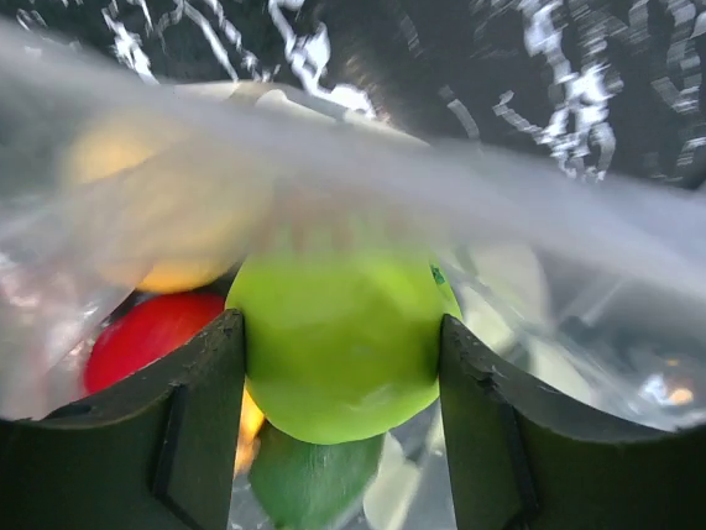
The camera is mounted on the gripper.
Distance, the spot at pixel column 498, row 400 to the spot at pixel column 680, row 20? Measure in centimeters.
Roughly 37.0 centimetres
Estimate the distance between the camera and the spot at pixel column 214, row 358. Measure in centimeters.
Roughly 10.3 centimetres
Depth-wise, the spot at pixel column 498, row 400 or the spot at pixel column 680, row 20: which comes first?
The spot at pixel column 498, row 400
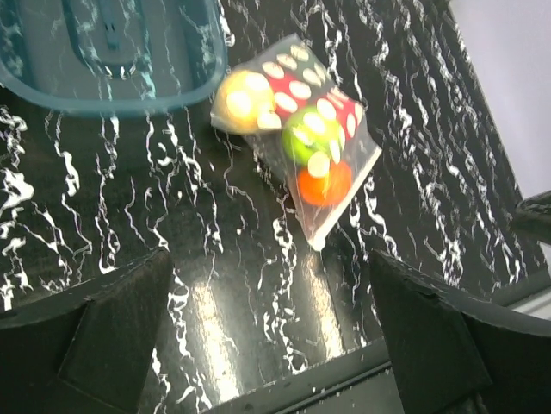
Distance, the spot at pixel column 421, row 357 to the spot at pixel column 405, row 307? Measure in centimeters.
Roughly 1.6 centimetres
Estimate the distance between the camera and the spot at pixel column 269, row 144. Measure in centimeters.
Roughly 46.0 centimetres
Depth-wise, the spot at pixel column 530, row 178 or the spot at pixel column 405, row 307: which comes first?
The spot at pixel column 405, row 307
